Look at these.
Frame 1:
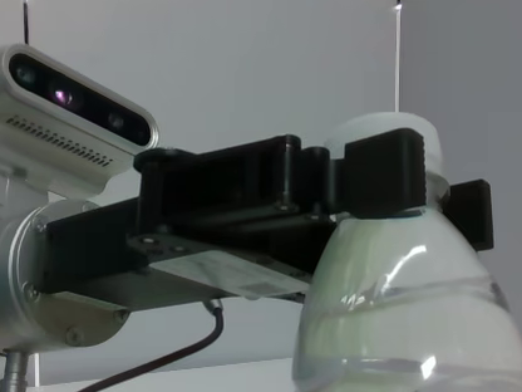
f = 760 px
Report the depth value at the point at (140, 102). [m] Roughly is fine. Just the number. 0.77
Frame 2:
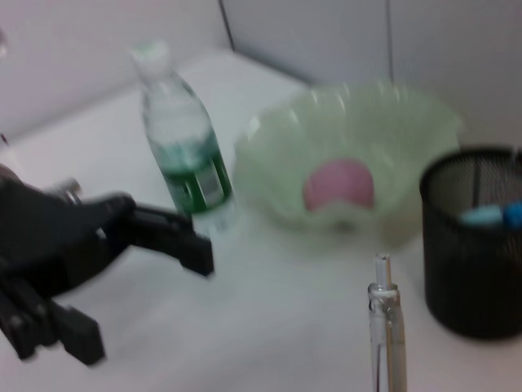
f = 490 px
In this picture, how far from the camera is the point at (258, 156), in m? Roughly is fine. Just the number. 0.51
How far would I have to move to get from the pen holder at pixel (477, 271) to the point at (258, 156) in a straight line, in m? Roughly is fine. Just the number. 0.26
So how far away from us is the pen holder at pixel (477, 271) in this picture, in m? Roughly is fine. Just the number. 0.31
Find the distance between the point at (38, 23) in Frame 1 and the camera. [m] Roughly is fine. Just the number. 0.73
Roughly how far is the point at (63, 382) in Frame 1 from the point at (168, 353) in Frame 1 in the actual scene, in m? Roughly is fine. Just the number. 0.11
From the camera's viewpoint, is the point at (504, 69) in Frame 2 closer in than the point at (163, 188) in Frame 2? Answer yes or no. yes
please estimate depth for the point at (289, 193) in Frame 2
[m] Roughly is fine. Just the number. 0.50
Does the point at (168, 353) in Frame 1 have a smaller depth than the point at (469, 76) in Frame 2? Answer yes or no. no
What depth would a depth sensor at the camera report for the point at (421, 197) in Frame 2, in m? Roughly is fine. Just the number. 0.31
